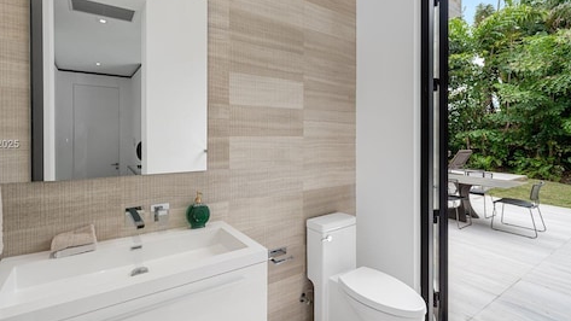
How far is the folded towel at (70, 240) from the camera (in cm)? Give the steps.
Opposite edges: (50, 243), (95, 233)
Physical span ≈ 19.2 cm
Apparent span = √((95 − 50)² + (243 − 233)²) = 46 px
Focal length ≈ 290 px
Depth = focal length × physical span / apparent span = 290 × 19.2 / 46 = 121.0 cm
